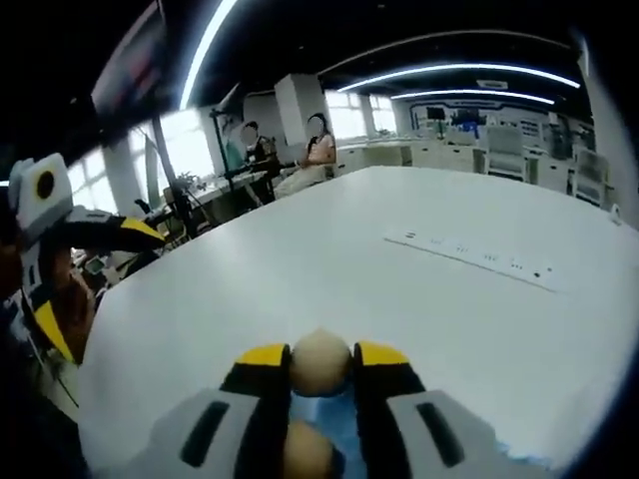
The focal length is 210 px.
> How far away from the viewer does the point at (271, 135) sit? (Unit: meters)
roughly 4.165 meters
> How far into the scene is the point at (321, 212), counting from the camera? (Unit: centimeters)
roughly 46.0 centimeters
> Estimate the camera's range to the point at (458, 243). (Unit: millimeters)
roughly 244 millimeters
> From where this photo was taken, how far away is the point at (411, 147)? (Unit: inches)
roughly 81.9 inches
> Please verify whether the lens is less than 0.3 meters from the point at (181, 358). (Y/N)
Y
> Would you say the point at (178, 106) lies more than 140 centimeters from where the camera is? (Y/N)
Y
